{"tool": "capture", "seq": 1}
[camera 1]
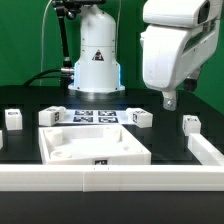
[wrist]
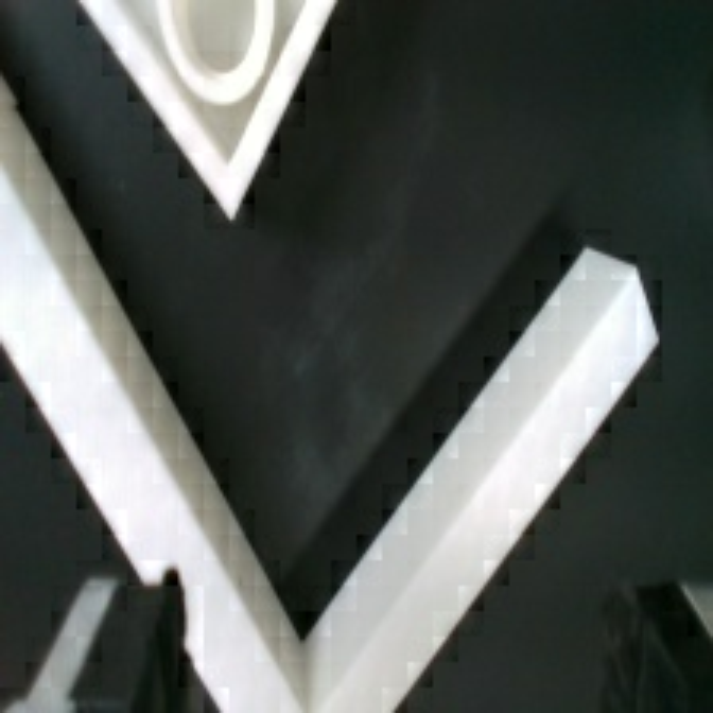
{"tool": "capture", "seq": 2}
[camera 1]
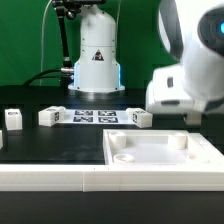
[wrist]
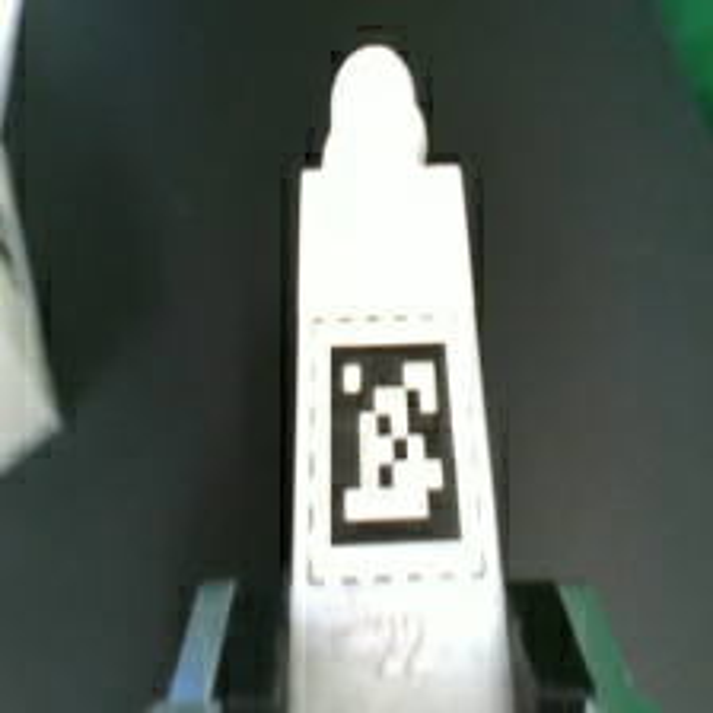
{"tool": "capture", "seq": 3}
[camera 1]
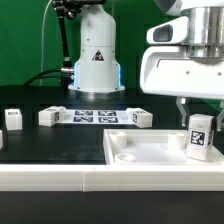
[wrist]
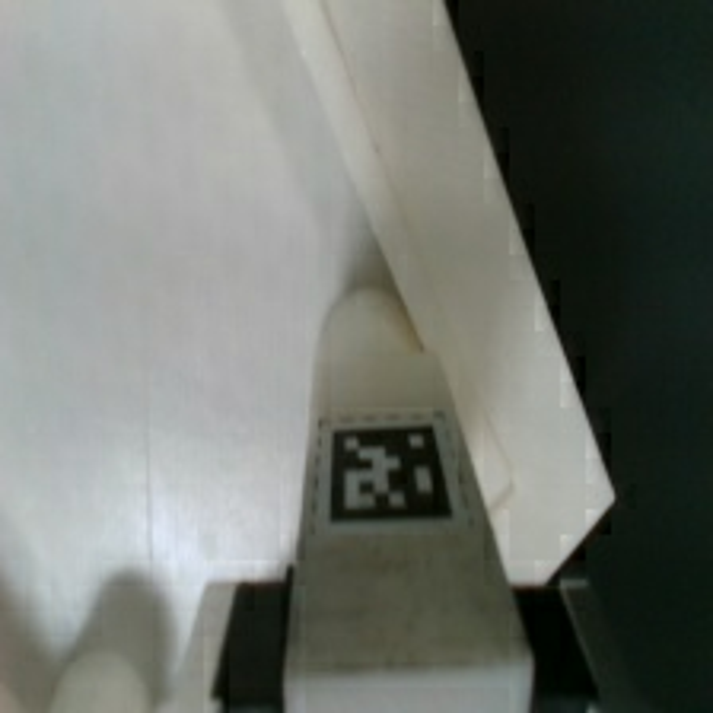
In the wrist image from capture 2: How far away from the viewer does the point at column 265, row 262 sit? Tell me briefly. Depth: 157 millimetres.
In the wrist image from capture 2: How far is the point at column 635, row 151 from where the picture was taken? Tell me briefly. 182 millimetres from the camera.
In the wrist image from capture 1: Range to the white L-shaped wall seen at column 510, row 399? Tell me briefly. Approximately 196 millimetres.
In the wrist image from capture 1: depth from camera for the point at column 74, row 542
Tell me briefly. It's 186 millimetres away.
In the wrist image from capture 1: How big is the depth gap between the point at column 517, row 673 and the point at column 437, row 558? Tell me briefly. The point at column 517, row 673 sits 51 millimetres further back.
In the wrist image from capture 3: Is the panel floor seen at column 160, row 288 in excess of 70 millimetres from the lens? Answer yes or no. Yes
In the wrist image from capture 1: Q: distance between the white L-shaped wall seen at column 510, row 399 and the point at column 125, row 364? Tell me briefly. Just about 138 millimetres.
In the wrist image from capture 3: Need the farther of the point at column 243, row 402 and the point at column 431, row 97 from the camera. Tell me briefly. The point at column 243, row 402 is further.
